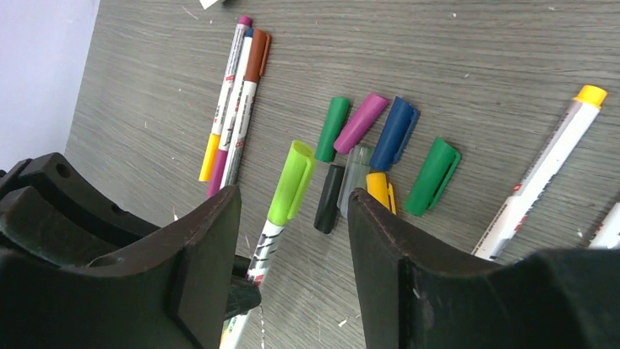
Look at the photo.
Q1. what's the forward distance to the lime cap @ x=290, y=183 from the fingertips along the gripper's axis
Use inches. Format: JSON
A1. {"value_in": 0.6}

